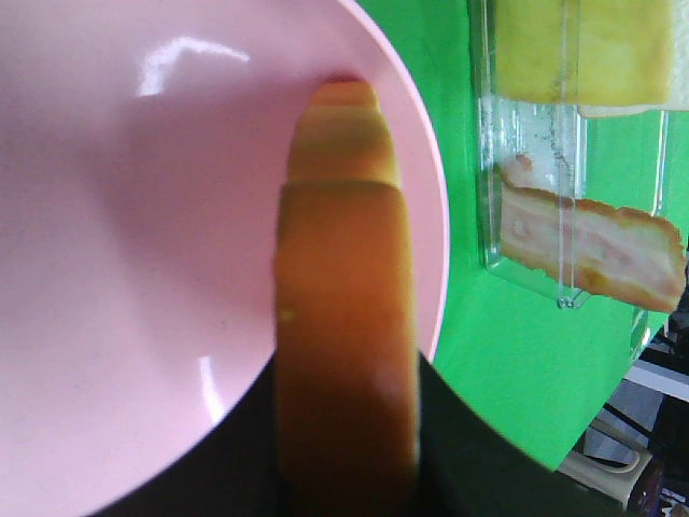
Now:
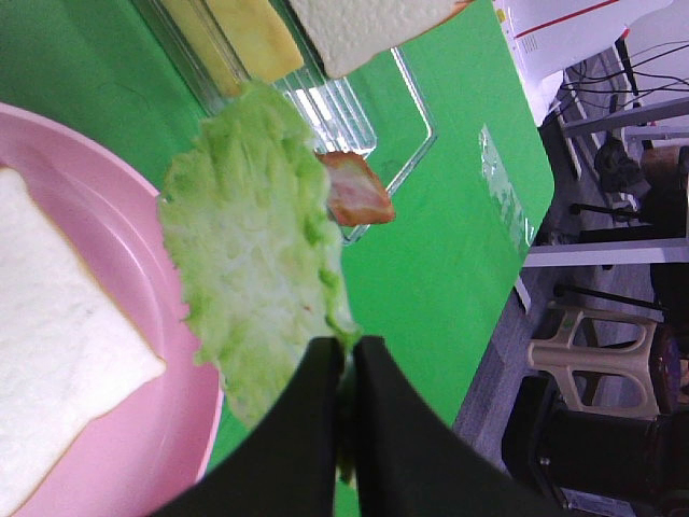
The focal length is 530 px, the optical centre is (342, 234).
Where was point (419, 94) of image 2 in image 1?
[665, 169]
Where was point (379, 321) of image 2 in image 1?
[511, 386]
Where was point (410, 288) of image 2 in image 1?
[546, 361]
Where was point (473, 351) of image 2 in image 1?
[563, 446]
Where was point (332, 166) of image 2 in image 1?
[619, 224]
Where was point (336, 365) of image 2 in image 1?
on the gripper
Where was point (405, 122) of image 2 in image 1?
[624, 189]
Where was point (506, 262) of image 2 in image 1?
[620, 365]
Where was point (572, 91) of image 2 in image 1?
hidden
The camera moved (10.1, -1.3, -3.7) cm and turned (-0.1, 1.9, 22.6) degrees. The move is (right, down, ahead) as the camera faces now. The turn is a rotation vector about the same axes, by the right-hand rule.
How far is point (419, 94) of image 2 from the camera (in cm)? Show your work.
Match in image 1: (665, 169)
Lens distortion: small
With the camera's turn undone = (665, 169) rotated by (0.1, -1.9, -22.6) degrees = (593, 56)
Parallax in x = 593 - 419 = 174 px
Pixels from centre = 593 - 342 = 251 px
Depth = (focal length × move right - pixels from centre × move ahead) / parallax = (530 × 10.1 - 251 × (-3.7)) / 174 = (5353 - (-928.7)) / 174 = 6281.7 / 174 = 36.1 cm
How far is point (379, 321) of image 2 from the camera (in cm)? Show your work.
Match in image 1: (511, 386)
Lens distortion: small
With the camera's turn undone = (511, 386) rotated by (0.1, -1.9, -22.6) degrees = (537, 311)
Parallax in x = 537 - 379 = 158 px
Pixels from centre = 537 - 342 = 195 px
Depth = (focal length × move right - pixels from centre × move ahead) / parallax = (530 × 10.1 - 195 × (-3.7)) / 158 = (5353 - (-721.5)) / 158 = 6074.5 / 158 = 38.4 cm
